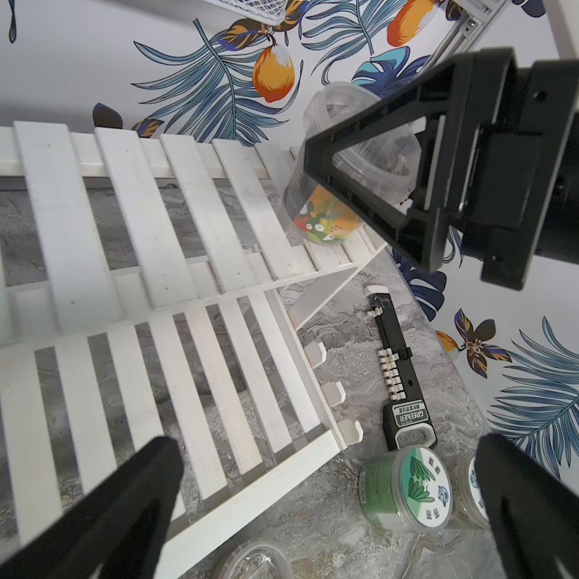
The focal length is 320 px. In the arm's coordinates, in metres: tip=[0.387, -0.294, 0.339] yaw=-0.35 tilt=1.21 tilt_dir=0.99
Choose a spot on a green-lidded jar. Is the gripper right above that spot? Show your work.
Green-lidded jar: at (405, 491)
Going straight down, the gripper lands at: (185, 509)
Gap right in the picture ≈ 0.247 m
Gap up in the picture ≈ 0.027 m
Picture right, in the arm's axes = (cos(yaw), sin(yaw)) = (cos(-0.35), sin(-0.35)) = (0.939, -0.343)
Picture up, in the arm's axes = (-sin(yaw), cos(yaw)) = (0.343, 0.939)
Move = gap right * picture right + gap up * picture up = 0.247 * (0.939, -0.343) + 0.027 * (0.343, 0.939) = (0.241, -0.059) m
Target = tip + move = (0.387, -0.294) + (0.241, -0.059) = (0.628, -0.353) m
Distance to move = sqrt(0.241^2 + (-0.059)^2) = 0.248 m
Lined up (within 0.02 m)? 0.248 >= 0.02, so no
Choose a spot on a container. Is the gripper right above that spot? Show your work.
Container: at (469, 513)
Going straight down, the gripper lands at: (185, 509)
Gap right in the picture ≈ 0.364 m
Gap up in the picture ≈ 0.012 m
Picture right, in the arm's axes = (cos(yaw), sin(yaw)) = (cos(-0.35), sin(-0.35)) = (0.939, -0.343)
Picture up, in the arm's axes = (-sin(yaw), cos(yaw)) = (0.343, 0.939)
Move = gap right * picture right + gap up * picture up = 0.364 * (0.939, -0.343) + 0.012 * (0.343, 0.939) = (0.346, -0.114) m
Target = tip + move = (0.387, -0.294) + (0.346, -0.114) = (0.733, -0.408) m
Distance to move = sqrt(0.346^2 + (-0.114)^2) = 0.364 m
Lined up (within 0.02 m)? 0.364 >= 0.02, so no
